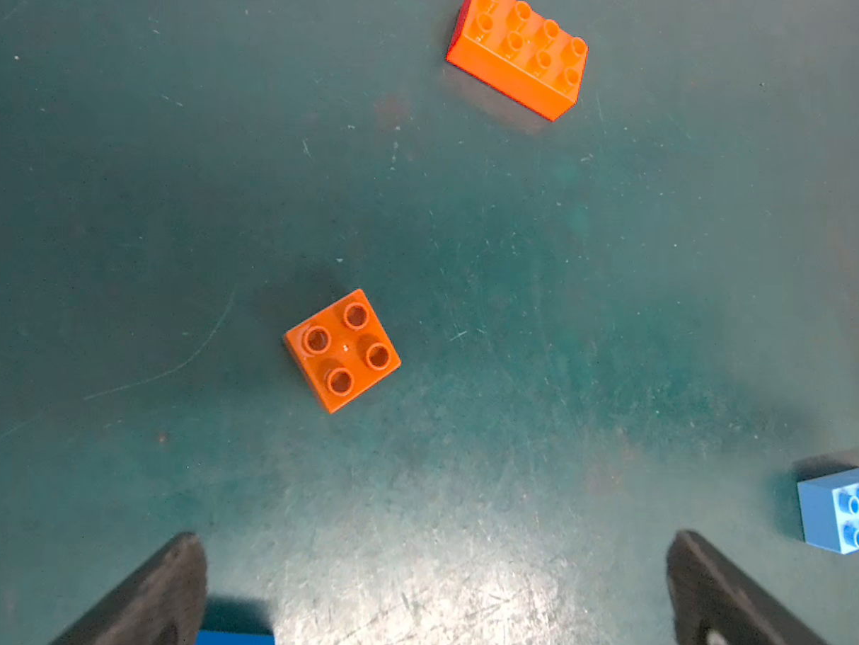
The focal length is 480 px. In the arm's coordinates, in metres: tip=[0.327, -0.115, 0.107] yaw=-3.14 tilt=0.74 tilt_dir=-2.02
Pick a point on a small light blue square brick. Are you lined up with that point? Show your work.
Small light blue square brick: pixel (855, 513)
Going straight down, the gripper lands at: (345, 488)
Error right in the picture ≈ 0.267 m
Error up in the picture ≈ -0.025 m
Picture right, in the arm's axes = (cos(yaw), sin(yaw)) = (cos(-3.14), sin(-3.14)) = (-1.000, -0.002)
Picture up, in the arm's axes = (-sin(yaw), cos(yaw)) = (0.002, -1.000)
Move = error right * picture right + error up * picture up = 0.267 * (-1.000, -0.002) + (-0.025) * (0.002, -1.000) = (-0.267, 0.024) m
New position = tip + move = (0.327, -0.115) + (-0.267, 0.024) = (0.060, -0.091) m
Length of the move = sqrt((-0.267)^2 + 0.024^2) = 0.268 m
Lined up (within 0.02 m)? 0.268 >= 0.02, so no
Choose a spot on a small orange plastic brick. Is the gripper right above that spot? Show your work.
Small orange plastic brick: pixel (510, 47)
Going straight down, the gripper lands at: (345, 488)
Error right in the picture ≈ 0.062 m
Error up in the picture ≈ 0.175 m
Picture right, in the arm's axes = (cos(yaw), sin(yaw)) = (cos(-3.14), sin(-3.14)) = (-1.000, -0.002)
Picture up, in the arm's axes = (-sin(yaw), cos(yaw)) = (0.002, -1.000)
Move = error right * picture right + error up * picture up = 0.062 * (-1.000, -0.002) + 0.175 * (0.002, -1.000) = (-0.062, -0.175) m
New position = tip + move = (0.327, -0.115) + (-0.062, -0.175) = (0.265, -0.290) m
Length of the move = sqrt((-0.062)^2 + (-0.175)^2) = 0.186 m
Lined up (within 0.02 m)? 0.186 >= 0.02, so no
